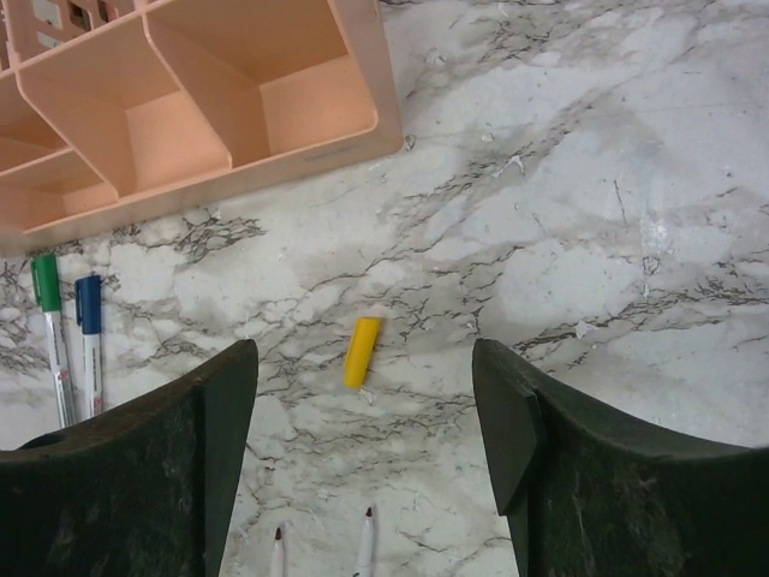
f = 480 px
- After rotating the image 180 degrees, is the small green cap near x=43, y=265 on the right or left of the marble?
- Right
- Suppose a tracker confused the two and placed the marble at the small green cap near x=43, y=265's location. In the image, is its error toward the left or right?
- Left
